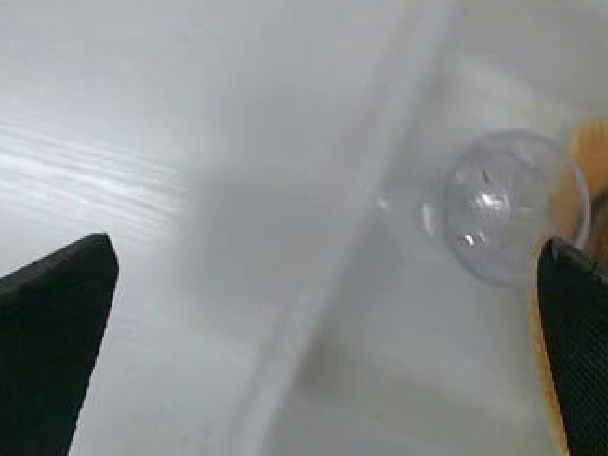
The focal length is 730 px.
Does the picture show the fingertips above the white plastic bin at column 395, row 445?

Yes.

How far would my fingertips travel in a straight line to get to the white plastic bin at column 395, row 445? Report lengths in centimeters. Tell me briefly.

My estimate: 36.2 cm.

